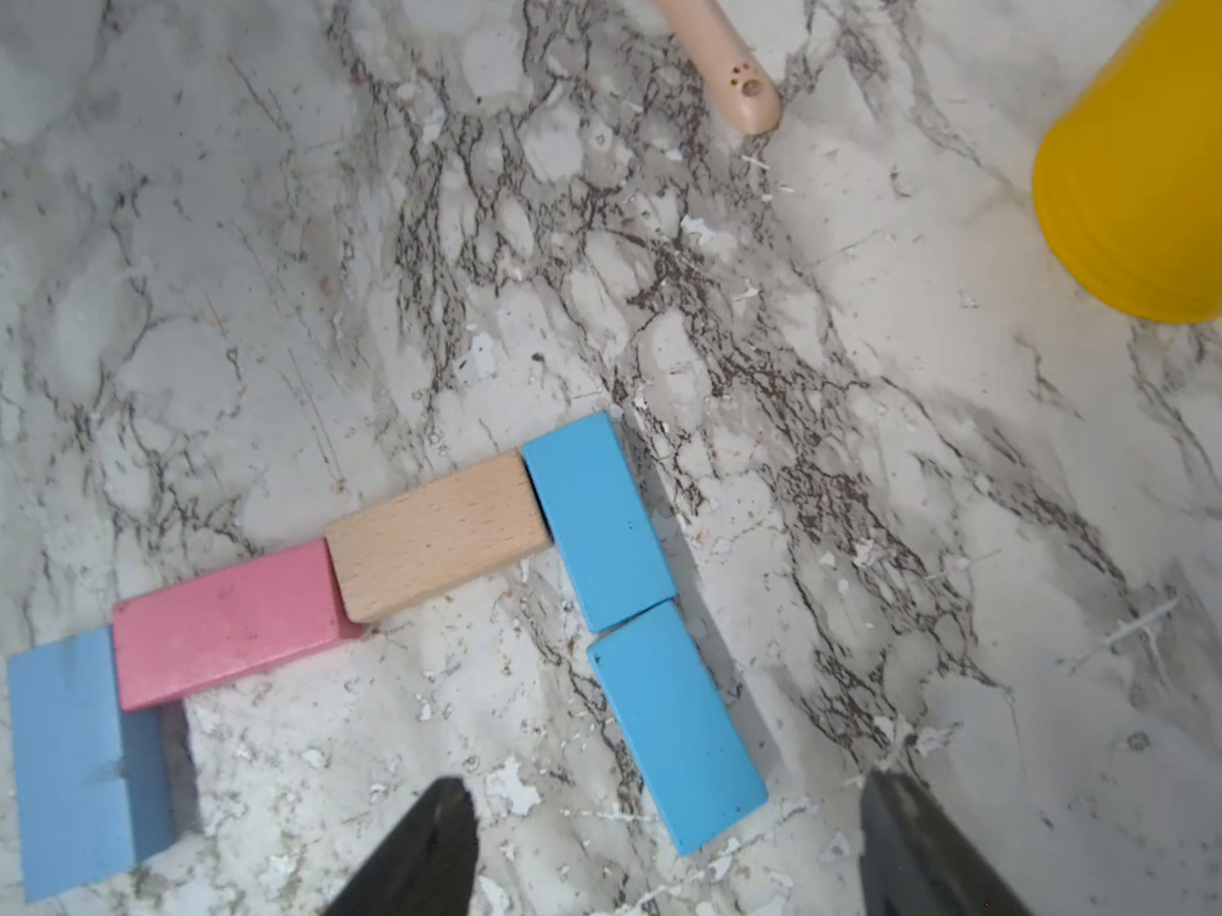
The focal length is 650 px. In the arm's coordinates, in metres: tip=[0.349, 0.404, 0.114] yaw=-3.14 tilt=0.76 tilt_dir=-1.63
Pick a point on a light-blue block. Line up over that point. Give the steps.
Light-blue block: at (703, 781)
Spot straight below the gripper: (638, 743)
Error right in the image: about 0.019 m
Error up in the image: about -0.009 m
Image right, in the arm's axes = (cos(yaw), sin(yaw)) = (cos(-3.14), sin(-3.14)) = (-1.000, -0.002)
Image up, in the arm's axes = (-sin(yaw), cos(yaw)) = (0.002, -1.000)
Move = error right * image right + error up * image up = 0.019 * (-1.000, -0.002) + (-0.009) * (0.002, -1.000) = (-0.019, 0.009) m
New position = tip + move = (0.349, 0.404) + (-0.019, 0.009) = (0.330, 0.413) m
Distance to move = sqrt((-0.019)^2 + 0.009^2) = 0.021 m
Lined up before moving (within 0.02 m)? 0.021 >= 0.02, so no
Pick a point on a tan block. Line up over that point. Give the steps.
Tan block: at (460, 524)
Spot straight below the gripper: (638, 743)
Error right in the image: about -0.054 m
Error up in the image: about 0.056 m
Image right, in the arm's axes = (cos(yaw), sin(yaw)) = (cos(-3.14), sin(-3.14)) = (-1.000, -0.002)
Image up, in the arm's axes = (-sin(yaw), cos(yaw)) = (0.002, -1.000)
Move = error right * image right + error up * image up = -0.054 * (-1.000, -0.002) + 0.056 * (0.002, -1.000) = (0.054, -0.056) m
New position = tip + move = (0.349, 0.404) + (0.054, -0.056) = (0.403, 0.348) m
Distance to move = sqrt(0.054^2 + (-0.056)^2) = 0.078 m
Lined up before moving (within 0.02 m)? 0.078 >= 0.02, so no
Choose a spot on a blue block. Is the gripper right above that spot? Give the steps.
Blue block: at (588, 496)
Spot straight below the gripper: (638, 743)
Error right in the image: about -0.016 m
Error up in the image: about 0.065 m
Image right, in the arm's axes = (cos(yaw), sin(yaw)) = (cos(-3.14), sin(-3.14)) = (-1.000, -0.002)
Image up, in the arm's axes = (-sin(yaw), cos(yaw)) = (0.002, -1.000)
Move = error right * image right + error up * image up = -0.016 * (-1.000, -0.002) + 0.065 * (0.002, -1.000) = (0.016, -0.065) m
New position = tip + move = (0.349, 0.404) + (0.016, -0.065) = (0.365, 0.339) m
Distance to move = sqrt(0.016^2 + (-0.065)^2) = 0.067 m
Lined up (within 0.02 m)? 0.067 >= 0.02, so no
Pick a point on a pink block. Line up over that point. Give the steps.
Pink block: at (248, 617)
Spot straight below the gripper: (638, 743)
Error right in the image: about -0.111 m
Error up in the image: about 0.030 m
Image right, in the arm's axes = (cos(yaw), sin(yaw)) = (cos(-3.14), sin(-3.14)) = (-1.000, -0.002)
Image up, in the arm's axes = (-sin(yaw), cos(yaw)) = (0.002, -1.000)
Move = error right * image right + error up * image up = -0.111 * (-1.000, -0.002) + 0.030 * (0.002, -1.000) = (0.111, -0.030) m
New position = tip + move = (0.349, 0.404) + (0.111, -0.030) = (0.460, 0.374) m
Distance to move = sqrt(0.111^2 + (-0.030)^2) = 0.115 m
Lined up before moving (within 0.02 m)? 0.115 >= 0.02, so no
